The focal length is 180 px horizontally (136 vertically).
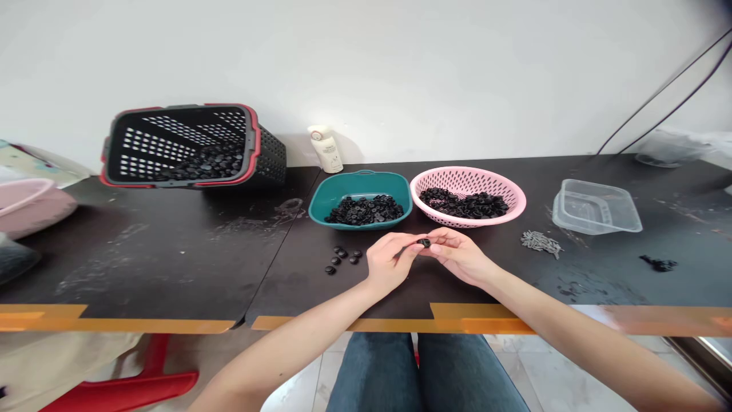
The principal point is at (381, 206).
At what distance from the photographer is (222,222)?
0.475m

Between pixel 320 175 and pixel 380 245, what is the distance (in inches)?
18.49

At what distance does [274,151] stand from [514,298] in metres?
0.658

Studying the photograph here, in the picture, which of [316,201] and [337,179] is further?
[337,179]

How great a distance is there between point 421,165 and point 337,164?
11.49 inches

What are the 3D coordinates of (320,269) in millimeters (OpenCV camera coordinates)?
(-117, 162, 349)

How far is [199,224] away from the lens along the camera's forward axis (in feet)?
1.569

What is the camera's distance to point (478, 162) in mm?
579

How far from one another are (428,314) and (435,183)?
0.381 m

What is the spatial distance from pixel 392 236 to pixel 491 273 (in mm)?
152

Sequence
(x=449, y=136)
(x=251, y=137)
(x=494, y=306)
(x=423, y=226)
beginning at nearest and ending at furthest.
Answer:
(x=494, y=306)
(x=251, y=137)
(x=423, y=226)
(x=449, y=136)

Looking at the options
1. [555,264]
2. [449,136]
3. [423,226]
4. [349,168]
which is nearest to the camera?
[555,264]

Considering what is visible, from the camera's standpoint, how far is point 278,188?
22.50 inches

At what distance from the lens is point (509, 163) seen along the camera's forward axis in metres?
0.571

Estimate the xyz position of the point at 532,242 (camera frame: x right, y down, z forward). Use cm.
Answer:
(31.2, 9.9, 37.4)

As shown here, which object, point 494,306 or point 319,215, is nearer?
point 494,306

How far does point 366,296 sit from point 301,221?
0.290m

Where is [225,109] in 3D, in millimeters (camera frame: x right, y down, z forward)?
(-366, -299, 423)

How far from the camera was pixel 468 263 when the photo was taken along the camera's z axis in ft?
0.816

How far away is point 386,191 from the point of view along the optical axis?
0.485m

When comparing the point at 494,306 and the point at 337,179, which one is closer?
the point at 494,306

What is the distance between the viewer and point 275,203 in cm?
51.5

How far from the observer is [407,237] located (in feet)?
0.820
